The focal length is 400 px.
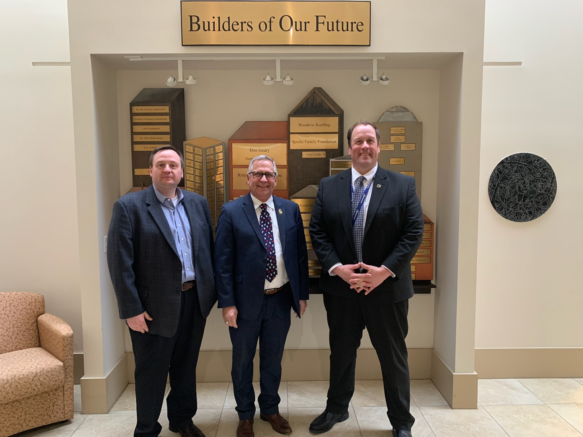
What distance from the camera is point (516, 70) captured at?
3275mm

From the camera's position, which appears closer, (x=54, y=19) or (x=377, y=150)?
(x=377, y=150)

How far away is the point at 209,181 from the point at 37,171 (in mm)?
1438

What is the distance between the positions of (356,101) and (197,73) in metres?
1.28

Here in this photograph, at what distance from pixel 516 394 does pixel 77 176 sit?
3646mm

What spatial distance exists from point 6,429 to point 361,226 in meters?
2.53

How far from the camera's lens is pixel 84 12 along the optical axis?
2.63m

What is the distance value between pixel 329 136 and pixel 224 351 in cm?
196

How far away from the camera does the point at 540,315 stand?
340cm

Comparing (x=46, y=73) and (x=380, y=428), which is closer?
(x=380, y=428)

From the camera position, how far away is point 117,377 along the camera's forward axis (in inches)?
119

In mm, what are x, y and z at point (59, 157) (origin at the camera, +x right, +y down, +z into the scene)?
(-1897, -499, 3250)

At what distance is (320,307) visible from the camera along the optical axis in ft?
10.9

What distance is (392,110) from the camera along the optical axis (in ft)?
10.3

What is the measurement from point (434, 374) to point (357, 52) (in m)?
2.56

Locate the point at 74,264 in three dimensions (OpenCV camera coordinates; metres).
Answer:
(-1.82, 0.38, 3.33)

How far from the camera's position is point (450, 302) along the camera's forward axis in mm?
2973

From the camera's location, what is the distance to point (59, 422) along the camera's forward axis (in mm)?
2713

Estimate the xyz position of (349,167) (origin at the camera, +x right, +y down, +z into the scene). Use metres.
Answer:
(0.45, -0.40, 3.11)

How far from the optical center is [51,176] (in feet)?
10.7

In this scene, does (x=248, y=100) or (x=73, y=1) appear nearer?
(x=73, y=1)
